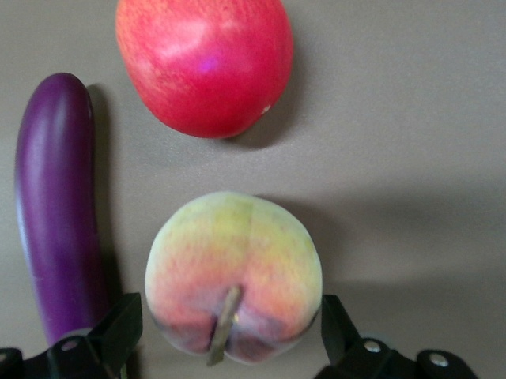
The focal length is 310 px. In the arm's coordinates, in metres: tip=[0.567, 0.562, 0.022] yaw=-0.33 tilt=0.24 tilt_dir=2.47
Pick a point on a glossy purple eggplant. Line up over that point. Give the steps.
Glossy purple eggplant: at (57, 221)
Spot straight below the gripper: (234, 301)
Gap right in the picture ≈ -0.100 m
Gap up in the picture ≈ 0.043 m
Picture right, in the arm's axes = (cos(yaw), sin(yaw)) = (cos(-0.33), sin(-0.33)) = (0.946, -0.324)
Picture up, in the arm's axes = (-sin(yaw), cos(yaw)) = (0.324, 0.946)
Move = gap right * picture right + gap up * picture up = -0.100 * (0.946, -0.324) + 0.043 * (0.324, 0.946) = (-0.081, 0.073) m
Goal = tip + move = (0.567, 0.562) + (-0.081, 0.073) = (0.486, 0.635) m
Length of the move = sqrt((-0.081)^2 + 0.073^2) = 0.109 m
Lined up before the move (within 0.02 m)? 0.109 >= 0.02, so no
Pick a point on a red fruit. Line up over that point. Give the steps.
Red fruit: at (208, 62)
Spot straight below the gripper: (234, 301)
Gap right in the picture ≈ 0.004 m
Gap up in the picture ≈ 0.110 m
Picture right, in the arm's axes = (cos(yaw), sin(yaw)) = (cos(-0.33), sin(-0.33)) = (0.946, -0.324)
Picture up, in the arm's axes = (-sin(yaw), cos(yaw)) = (0.324, 0.946)
Move = gap right * picture right + gap up * picture up = 0.004 * (0.946, -0.324) + 0.110 * (0.324, 0.946) = (0.039, 0.103) m
Goal = tip + move = (0.567, 0.562) + (0.039, 0.103) = (0.606, 0.665) m
Length of the move = sqrt(0.039^2 + 0.103^2) = 0.110 m
Lined up before the move (within 0.02 m)? 0.110 >= 0.02, so no
